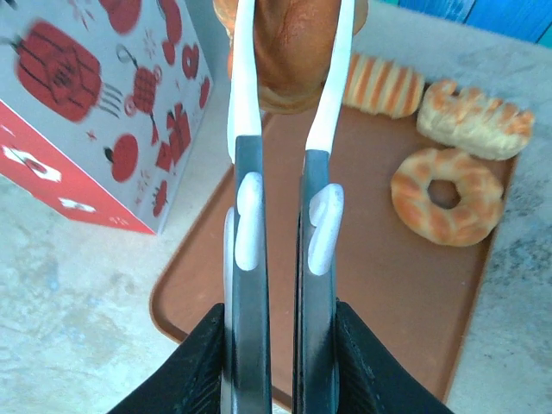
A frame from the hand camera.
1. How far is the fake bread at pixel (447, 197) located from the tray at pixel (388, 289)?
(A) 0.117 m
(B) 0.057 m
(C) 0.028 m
A
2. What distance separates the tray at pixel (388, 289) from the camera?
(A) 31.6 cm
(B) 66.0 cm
A
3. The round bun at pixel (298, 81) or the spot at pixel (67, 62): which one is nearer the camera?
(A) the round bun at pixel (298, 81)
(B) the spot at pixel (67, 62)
A
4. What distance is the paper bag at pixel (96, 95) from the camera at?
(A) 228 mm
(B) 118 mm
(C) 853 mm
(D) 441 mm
A
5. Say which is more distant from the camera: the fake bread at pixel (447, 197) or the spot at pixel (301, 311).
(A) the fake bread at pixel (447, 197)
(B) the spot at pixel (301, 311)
A
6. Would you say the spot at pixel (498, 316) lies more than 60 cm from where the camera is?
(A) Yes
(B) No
B
